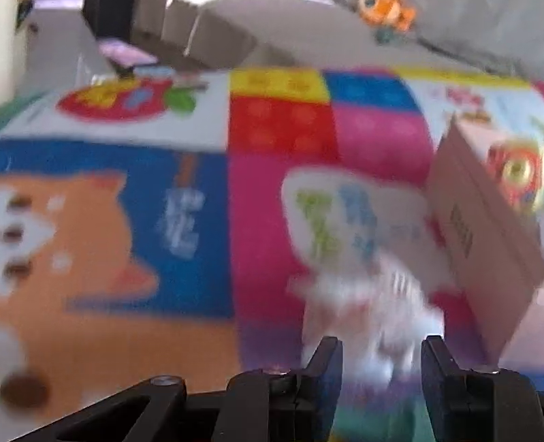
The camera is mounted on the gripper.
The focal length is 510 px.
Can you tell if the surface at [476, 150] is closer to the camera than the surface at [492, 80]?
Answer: yes
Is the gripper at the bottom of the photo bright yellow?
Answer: No, the gripper is black.
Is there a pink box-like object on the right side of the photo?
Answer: Yes, a pink box-like object is on the right side.
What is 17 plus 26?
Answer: 43
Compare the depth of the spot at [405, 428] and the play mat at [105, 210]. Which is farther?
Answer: The play mat, I'd say.
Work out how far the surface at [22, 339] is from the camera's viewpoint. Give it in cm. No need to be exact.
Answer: Around 20 cm.
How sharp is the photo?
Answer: Quite blurry, with motion blur
